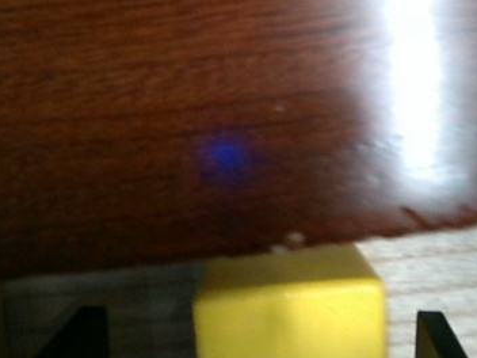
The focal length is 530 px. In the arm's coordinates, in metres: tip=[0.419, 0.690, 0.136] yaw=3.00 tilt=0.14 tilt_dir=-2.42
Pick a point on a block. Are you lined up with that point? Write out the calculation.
Block: pixel (292, 347)
Where the gripper would land: (267, 323)
Gap right in the image ≈ 0.005 m
Gap up in the image ≈ 0.006 m (measured parallel to the ground, though from here the point appears below the landing spot)
Image right, in the arm's axes = (cos(yaw), sin(yaw)) = (cos(3.00), sin(3.00)) = (-0.990, 0.141)
Image up, in the arm's axes = (-sin(yaw), cos(yaw)) = (-0.141, -0.990)
Move = gap right · image right + gap up · image up = 0.005 · (-0.990, 0.141) + 0.006 · (-0.141, -0.990) = (-0.006, -0.005) m
New position = tip + move = (0.419, 0.690) + (-0.006, -0.005) = (0.413, 0.685) m
Distance to move = √((-0.006)² + (-0.005)²) = 0.008 m
Lined up (within 0.02 m)? 0.008 < 0.02, so yes
